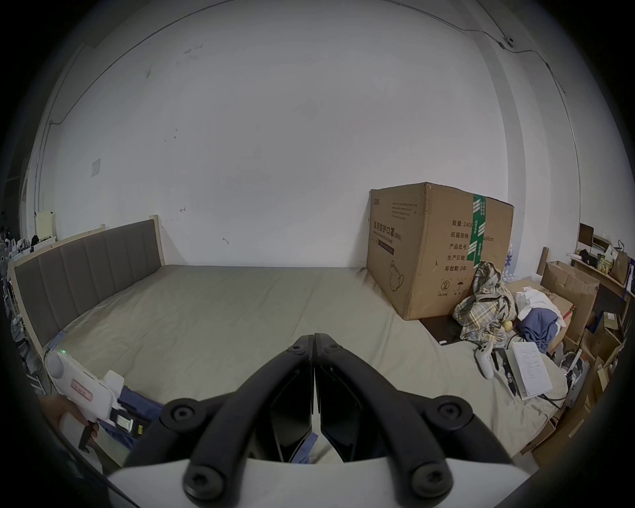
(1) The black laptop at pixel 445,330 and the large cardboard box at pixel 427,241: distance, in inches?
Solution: About 13.1 inches apart.
